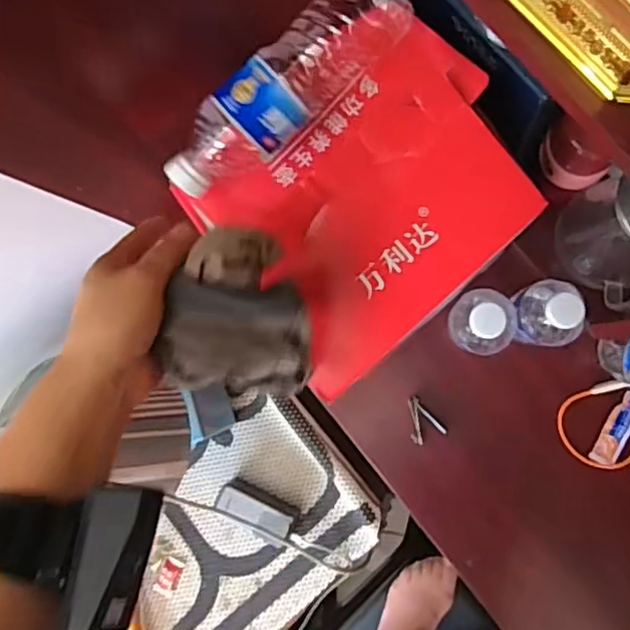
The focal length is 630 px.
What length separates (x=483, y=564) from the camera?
2.489 ft

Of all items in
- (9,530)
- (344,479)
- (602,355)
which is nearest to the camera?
(9,530)

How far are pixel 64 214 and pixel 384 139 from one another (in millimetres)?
585

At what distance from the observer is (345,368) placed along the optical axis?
1.711 ft

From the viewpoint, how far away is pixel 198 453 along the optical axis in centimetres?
111.4

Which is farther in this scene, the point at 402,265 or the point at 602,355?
the point at 602,355

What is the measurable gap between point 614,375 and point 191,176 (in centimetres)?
52.3

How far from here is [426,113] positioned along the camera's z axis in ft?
1.564

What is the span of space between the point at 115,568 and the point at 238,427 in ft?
2.589

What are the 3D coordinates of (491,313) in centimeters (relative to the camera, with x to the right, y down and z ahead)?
(15.5, -0.3, 52.9)

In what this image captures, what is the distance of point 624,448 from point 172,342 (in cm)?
55.9

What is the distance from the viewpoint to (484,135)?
1.565ft

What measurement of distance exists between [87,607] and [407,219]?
1.065ft

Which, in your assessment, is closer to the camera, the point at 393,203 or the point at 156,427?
the point at 393,203

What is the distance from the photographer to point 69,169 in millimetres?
511

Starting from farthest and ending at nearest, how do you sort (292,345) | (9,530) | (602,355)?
(602,355) > (292,345) > (9,530)

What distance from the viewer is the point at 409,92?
47.7 centimetres

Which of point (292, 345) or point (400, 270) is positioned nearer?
point (292, 345)

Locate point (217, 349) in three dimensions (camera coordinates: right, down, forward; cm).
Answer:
(-5.7, 1.9, 41.3)

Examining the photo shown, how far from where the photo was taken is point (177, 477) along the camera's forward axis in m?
0.869

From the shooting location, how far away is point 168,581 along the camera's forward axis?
1.121 m

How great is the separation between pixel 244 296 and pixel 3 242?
22.92 inches

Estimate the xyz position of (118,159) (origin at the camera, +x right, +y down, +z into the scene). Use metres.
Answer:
(-0.156, -0.132, 0.536)
